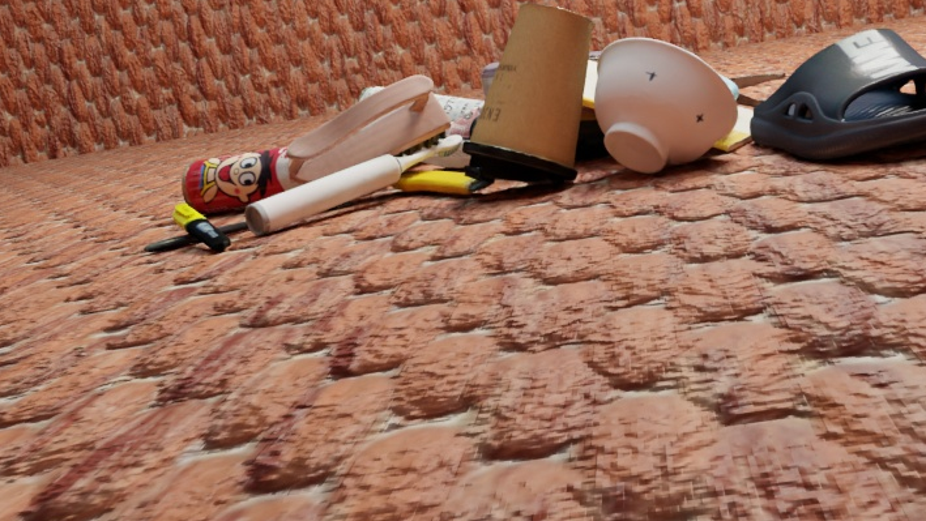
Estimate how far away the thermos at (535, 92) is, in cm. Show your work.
Opposite edges: (537, 3), (517, 180)
Real size across the line of sight ≈ 14.0 cm
Size in the image = √((537 − 517)² + (180 − 3)²) = 178 px
Focal length ≈ 1200 px
Distance = focal length × real size / size in the image = 1200 × 14.0 / 178 = 94.4 cm
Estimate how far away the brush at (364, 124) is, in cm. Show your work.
Opposite edges: (281, 182), (444, 112)
Real size across the line of sight ≈ 15.6 cm
Size in the image = √((444 − 281)² + (182 − 112)²) = 177 px
Distance = focal length × real size / size in the image = 1200 × 15.6 / 177 = 105.8 cm
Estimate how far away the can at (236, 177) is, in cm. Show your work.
Opposite edges: (182, 191), (288, 174)
Real size across the line of sight ≈ 10.2 cm
Size in the image = √((288 − 182)² + (191 − 174)²) = 107 px
Distance = focal length × real size / size in the image = 1200 × 10.2 / 107 = 114.4 cm
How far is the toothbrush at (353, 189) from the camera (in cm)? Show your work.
Opposite edges: (248, 224), (463, 140)
Real size across the line of sight ≈ 19.4 cm
Size in the image = √((463 − 248)² + (224 − 140)²) = 231 px
Distance = focal length × real size / size in the image = 1200 × 19.4 / 231 = 100.8 cm
